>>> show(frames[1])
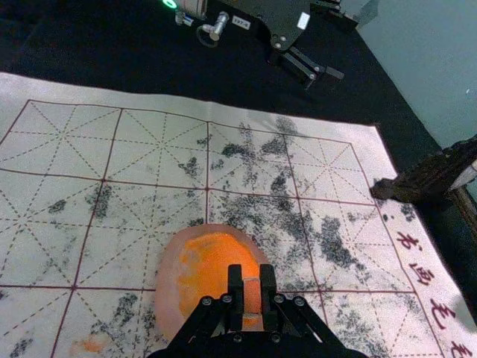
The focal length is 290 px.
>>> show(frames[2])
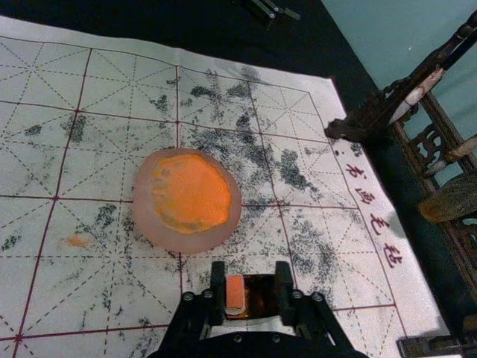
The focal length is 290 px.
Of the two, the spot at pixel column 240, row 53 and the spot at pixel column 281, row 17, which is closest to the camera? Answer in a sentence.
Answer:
Of the spot at pixel column 240, row 53 and the spot at pixel column 281, row 17, nearest the camera position is the spot at pixel column 281, row 17.
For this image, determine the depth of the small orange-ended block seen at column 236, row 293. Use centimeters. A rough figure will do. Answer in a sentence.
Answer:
Relative to the camera, the small orange-ended block seen at column 236, row 293 sits at a depth of 14 centimeters.
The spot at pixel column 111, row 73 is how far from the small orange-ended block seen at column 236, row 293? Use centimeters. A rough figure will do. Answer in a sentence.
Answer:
The Euclidean distance from the small orange-ended block seen at column 236, row 293 to the spot at pixel column 111, row 73 measures 29 centimeters.
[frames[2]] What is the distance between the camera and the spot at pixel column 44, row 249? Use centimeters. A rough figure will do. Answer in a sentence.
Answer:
Relative to the camera, the spot at pixel column 44, row 249 sits at a depth of 21 centimeters.
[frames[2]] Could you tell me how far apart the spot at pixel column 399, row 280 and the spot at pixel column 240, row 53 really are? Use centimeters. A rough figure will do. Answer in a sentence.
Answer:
The straight-line distance between the spot at pixel column 399, row 280 and the spot at pixel column 240, row 53 is 36 centimeters.
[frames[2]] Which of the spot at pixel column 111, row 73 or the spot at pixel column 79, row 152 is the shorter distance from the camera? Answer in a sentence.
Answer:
Depth-wise, of the spot at pixel column 111, row 73 and the spot at pixel column 79, row 152, the nearer is the spot at pixel column 79, row 152.
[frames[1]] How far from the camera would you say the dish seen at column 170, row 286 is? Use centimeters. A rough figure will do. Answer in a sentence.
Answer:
The dish seen at column 170, row 286 sits 22 centimeters from the camera.
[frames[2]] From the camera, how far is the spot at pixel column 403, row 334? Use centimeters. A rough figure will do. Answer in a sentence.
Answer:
The z-distance from the camera to the spot at pixel column 403, row 334 is 26 centimeters.
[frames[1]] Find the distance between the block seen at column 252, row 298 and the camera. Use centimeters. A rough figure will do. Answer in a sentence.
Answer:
The estimated depth of the block seen at column 252, row 298 from the camera is 15 centimeters.
